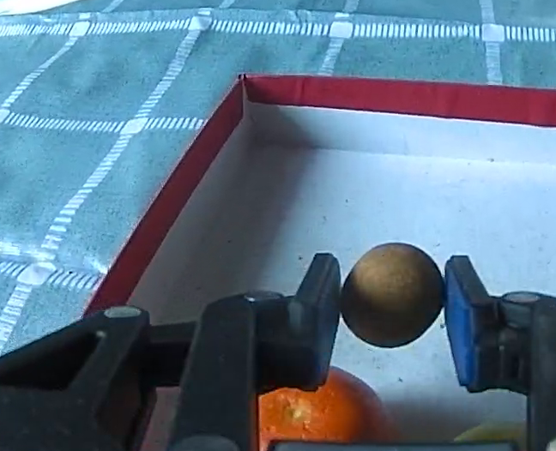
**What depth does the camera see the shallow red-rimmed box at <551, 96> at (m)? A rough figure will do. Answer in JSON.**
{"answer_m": 0.24}

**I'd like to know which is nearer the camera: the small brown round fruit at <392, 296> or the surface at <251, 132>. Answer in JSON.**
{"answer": "small brown round fruit at <392, 296>"}

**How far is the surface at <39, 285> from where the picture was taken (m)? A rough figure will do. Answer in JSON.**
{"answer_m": 0.24}

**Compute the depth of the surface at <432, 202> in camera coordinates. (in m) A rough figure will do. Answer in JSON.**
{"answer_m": 0.25}

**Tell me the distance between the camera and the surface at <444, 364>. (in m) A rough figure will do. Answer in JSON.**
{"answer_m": 0.19}

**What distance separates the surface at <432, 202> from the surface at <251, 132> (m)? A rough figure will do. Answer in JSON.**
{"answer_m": 0.09}

